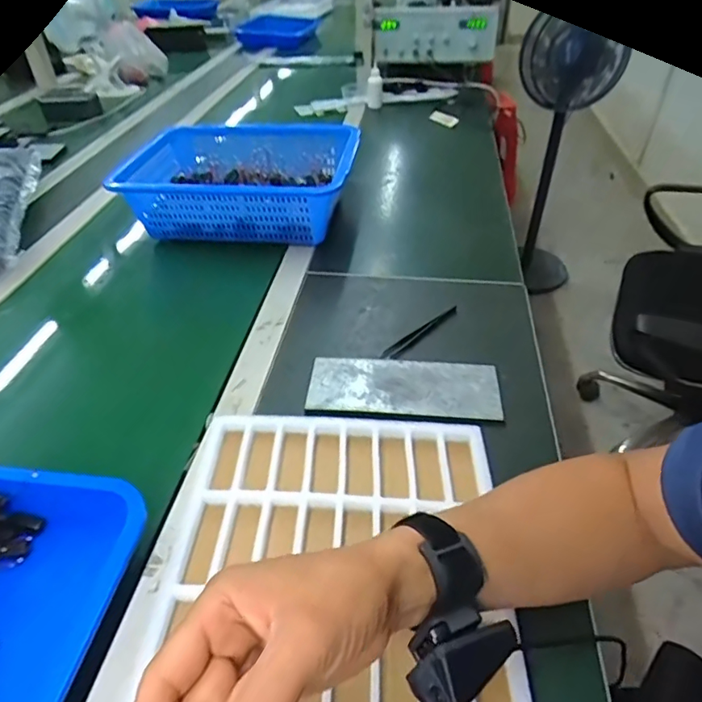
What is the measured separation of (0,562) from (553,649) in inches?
16.48

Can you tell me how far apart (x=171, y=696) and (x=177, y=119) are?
4.316 feet

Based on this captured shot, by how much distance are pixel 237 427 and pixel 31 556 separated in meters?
0.190

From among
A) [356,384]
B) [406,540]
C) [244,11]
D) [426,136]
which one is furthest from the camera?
[244,11]

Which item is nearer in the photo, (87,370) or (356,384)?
(356,384)

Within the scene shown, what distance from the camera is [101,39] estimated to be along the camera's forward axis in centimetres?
122.8

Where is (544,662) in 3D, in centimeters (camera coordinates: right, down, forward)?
(12.5, 20.1, 33.3)

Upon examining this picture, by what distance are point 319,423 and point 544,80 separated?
1.031 m

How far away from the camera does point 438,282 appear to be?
70.1 centimetres

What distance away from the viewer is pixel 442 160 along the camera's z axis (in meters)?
0.952

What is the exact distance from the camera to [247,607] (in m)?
0.246

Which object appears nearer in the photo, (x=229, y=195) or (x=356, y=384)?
(x=356, y=384)

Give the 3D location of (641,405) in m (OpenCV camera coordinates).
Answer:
(0.810, 0.152, 1.437)

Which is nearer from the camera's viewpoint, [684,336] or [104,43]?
[684,336]

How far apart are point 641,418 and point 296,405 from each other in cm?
125.3

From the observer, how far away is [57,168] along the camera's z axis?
3.225ft

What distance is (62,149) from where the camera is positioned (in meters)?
1.053

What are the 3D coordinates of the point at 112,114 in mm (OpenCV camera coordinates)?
(-587, -583, 1270)

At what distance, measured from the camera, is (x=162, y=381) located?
0.908 meters

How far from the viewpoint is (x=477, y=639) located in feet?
0.942

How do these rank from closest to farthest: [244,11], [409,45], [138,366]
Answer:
[138,366], [409,45], [244,11]

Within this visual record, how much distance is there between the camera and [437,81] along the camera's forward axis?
113.7 cm

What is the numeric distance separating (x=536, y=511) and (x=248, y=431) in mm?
266
